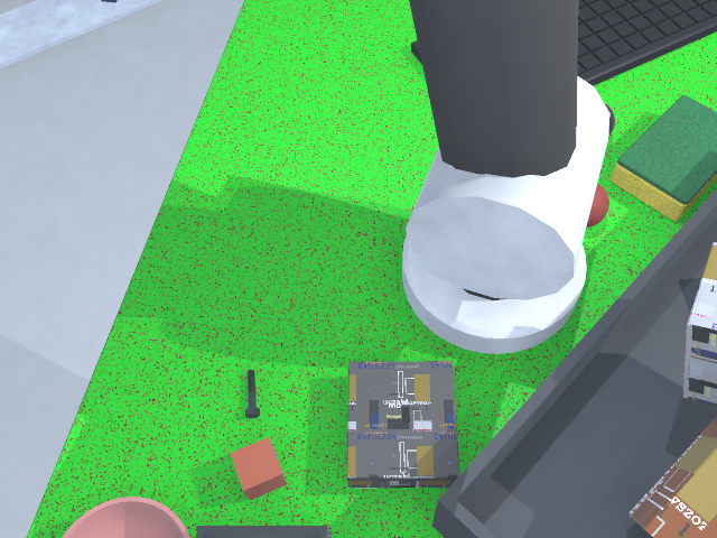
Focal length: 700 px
Looking through the camera, the sponge at 672,159 is about 23 inches away.
The image puts the block at 258,469 at a depth of 19 inches.
The z-distance from the camera to the box at 401,425 is 19 inches.
The distance between the lens and pixel 20,367 is 56 inches.
The image puts the bolt at 251,397 at a depth of 20 inches.
